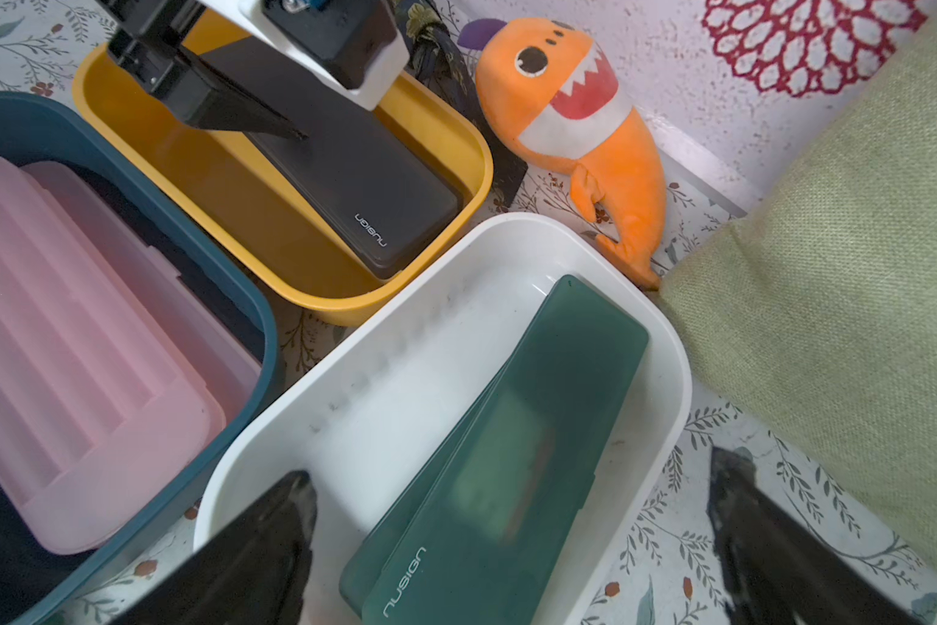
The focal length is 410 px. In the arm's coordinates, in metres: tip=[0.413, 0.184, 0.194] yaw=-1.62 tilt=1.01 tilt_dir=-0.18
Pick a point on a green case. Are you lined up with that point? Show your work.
Green case: pixel (463, 579)
Where the gripper would land, going straight down: (459, 508)
Offset right in the picture ≈ 0.004 m
Offset up in the picture ≈ -0.027 m
Picture right, in the arm's axes = (cos(yaw), sin(yaw)) = (cos(-1.62), sin(-1.62)) = (-0.049, -0.999)
Picture up, in the arm's axes = (-sin(yaw), cos(yaw)) = (0.999, -0.049)
Move = offset right * picture right + offset up * picture up = 0.004 * (-0.049, -0.999) + (-0.027) * (0.999, -0.049) = (-0.027, -0.003) m
Goal = tip + move = (0.413, 0.184) + (-0.027, -0.003) = (0.386, 0.181) m
Distance to move = sqrt((-0.027)^2 + (-0.003)^2) = 0.027 m
Lined up (within 0.02 m)? 0.027 >= 0.02, so no
